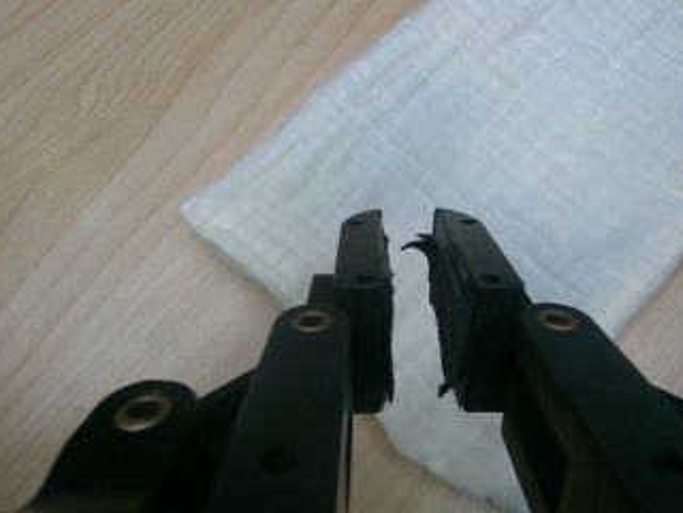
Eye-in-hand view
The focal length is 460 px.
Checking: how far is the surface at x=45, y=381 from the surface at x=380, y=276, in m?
Looks like 0.133 m.
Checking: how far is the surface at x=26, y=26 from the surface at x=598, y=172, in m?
Looks like 0.249 m.
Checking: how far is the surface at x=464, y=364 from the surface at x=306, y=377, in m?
Looks like 0.031 m.
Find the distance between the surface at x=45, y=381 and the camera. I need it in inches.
I'd estimate 6.2 in.
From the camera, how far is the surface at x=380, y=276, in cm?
I'd say 8.1 cm.
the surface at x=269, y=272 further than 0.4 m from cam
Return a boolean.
false
